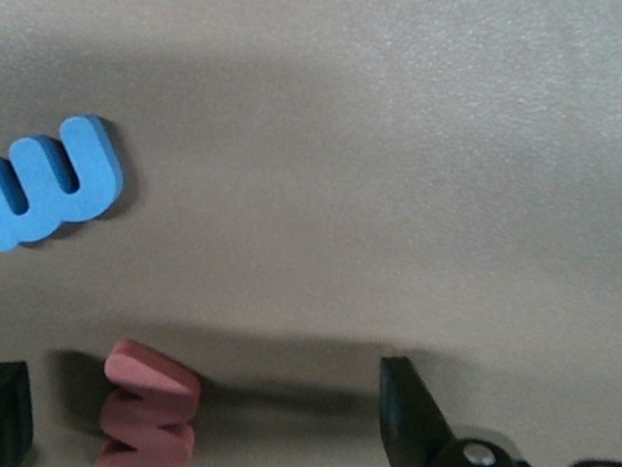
The red letter at (x=147, y=412) is located 2.2 cm from the end effector's fingertips.
Compared with the jaws, the blue letter at (x=45, y=182) is off to the left.
The vertical component of the blue letter at (x=45, y=182)'s offset from the gripper axis, in the wrist image, is 5.4 cm up.
